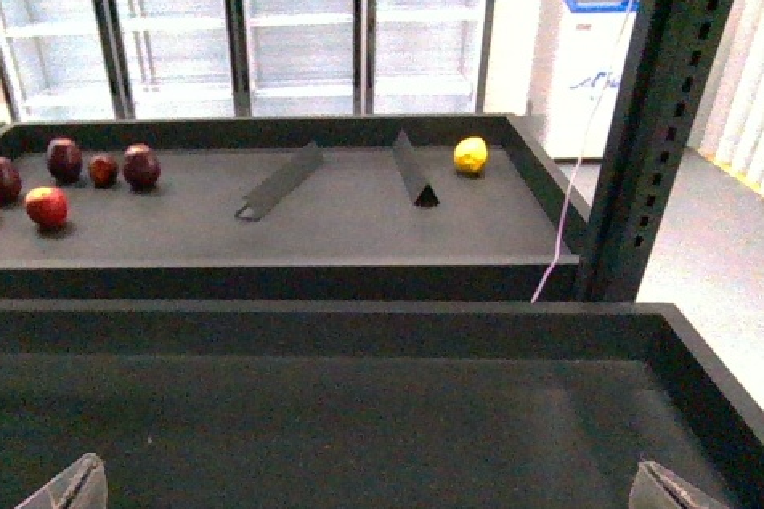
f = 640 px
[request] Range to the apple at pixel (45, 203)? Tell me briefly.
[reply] 1.14 m from the camera.
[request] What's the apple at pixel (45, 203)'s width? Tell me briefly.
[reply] Looks like 0.07 m.
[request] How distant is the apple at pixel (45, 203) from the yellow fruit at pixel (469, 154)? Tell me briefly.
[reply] Close to 0.83 m.
